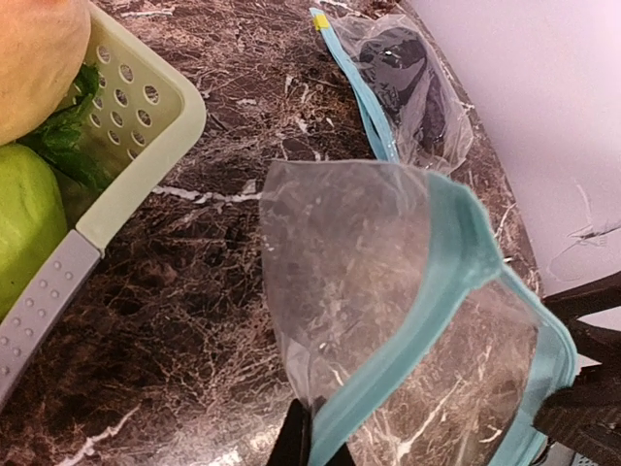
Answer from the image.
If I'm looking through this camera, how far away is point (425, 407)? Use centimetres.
23.9 cm
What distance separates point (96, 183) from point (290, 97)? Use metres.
0.166 m
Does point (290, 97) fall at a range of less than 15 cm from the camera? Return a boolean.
False
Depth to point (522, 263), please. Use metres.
0.418 m
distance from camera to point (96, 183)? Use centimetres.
14.0 cm
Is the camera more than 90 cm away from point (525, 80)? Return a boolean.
False
